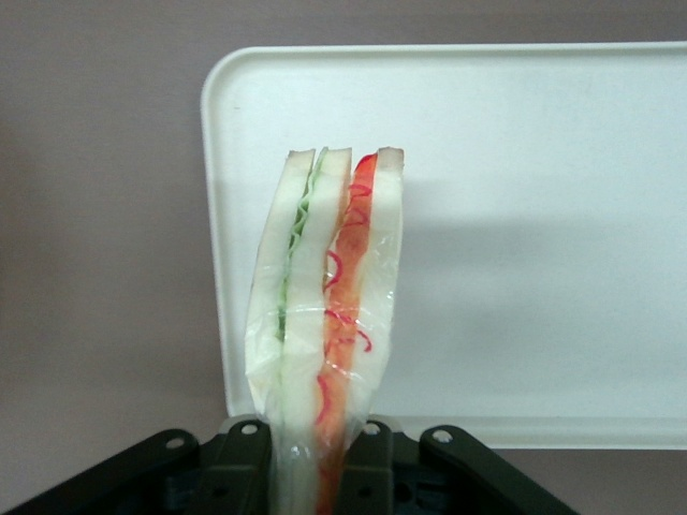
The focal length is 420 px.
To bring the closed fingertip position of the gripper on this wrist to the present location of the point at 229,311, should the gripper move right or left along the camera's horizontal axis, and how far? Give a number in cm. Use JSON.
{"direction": "left", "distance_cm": 6.8}

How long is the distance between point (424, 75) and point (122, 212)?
0.698 feet

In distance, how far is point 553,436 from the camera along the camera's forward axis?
30.6 cm

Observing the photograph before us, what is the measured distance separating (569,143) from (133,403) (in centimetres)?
35.2

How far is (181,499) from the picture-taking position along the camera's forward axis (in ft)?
0.276

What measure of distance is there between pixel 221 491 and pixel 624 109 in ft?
0.952

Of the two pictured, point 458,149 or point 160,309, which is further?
point 160,309

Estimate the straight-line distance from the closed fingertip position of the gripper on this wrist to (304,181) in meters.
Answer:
0.085

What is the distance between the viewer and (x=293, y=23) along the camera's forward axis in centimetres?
24.5

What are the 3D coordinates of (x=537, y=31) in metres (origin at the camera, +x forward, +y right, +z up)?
(0.242, 0.112, 0.135)

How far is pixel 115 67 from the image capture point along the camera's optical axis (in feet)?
0.833

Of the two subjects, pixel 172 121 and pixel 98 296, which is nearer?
pixel 172 121

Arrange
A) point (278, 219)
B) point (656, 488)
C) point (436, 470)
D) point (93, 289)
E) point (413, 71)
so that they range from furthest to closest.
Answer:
point (656, 488), point (93, 289), point (413, 71), point (278, 219), point (436, 470)

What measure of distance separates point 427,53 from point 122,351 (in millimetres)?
288

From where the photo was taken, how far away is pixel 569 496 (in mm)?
319

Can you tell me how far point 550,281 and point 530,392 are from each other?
0.083 meters

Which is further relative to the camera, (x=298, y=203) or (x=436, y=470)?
(x=298, y=203)

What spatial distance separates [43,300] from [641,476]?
45.8 centimetres

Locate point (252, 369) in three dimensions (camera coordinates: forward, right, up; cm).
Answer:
(12.5, -2.8, -3.2)

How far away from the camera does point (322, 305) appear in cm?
13.1

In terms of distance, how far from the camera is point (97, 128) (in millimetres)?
263

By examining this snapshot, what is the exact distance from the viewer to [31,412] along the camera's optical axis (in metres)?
0.315

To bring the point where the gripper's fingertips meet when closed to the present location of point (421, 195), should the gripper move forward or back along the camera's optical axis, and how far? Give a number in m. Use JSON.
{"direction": "forward", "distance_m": 0.102}

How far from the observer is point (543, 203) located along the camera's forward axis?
0.870 feet

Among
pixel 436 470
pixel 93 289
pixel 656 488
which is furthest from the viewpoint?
pixel 656 488

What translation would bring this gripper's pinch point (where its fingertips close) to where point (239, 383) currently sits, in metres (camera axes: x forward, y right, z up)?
(0.133, -0.064, -0.034)

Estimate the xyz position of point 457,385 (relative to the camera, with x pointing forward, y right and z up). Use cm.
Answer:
(29.8, 8.0, -8.8)
